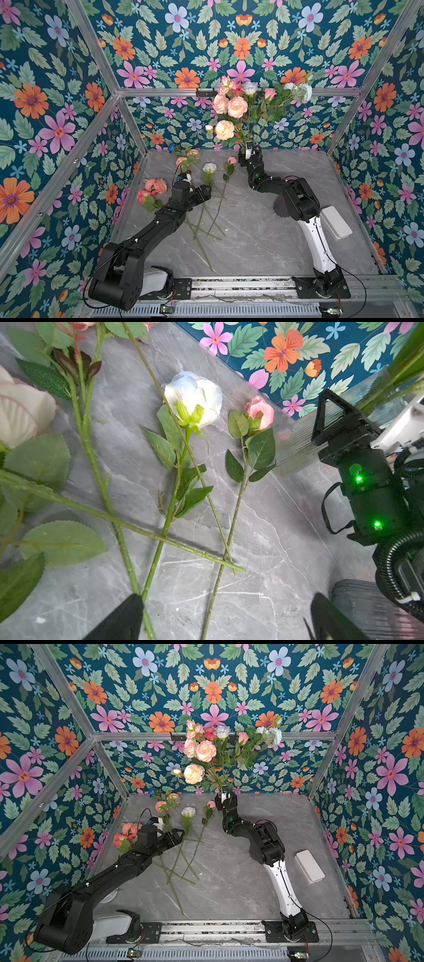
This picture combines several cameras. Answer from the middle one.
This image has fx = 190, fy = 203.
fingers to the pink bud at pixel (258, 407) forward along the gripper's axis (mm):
299
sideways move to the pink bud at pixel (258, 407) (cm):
5.0 right
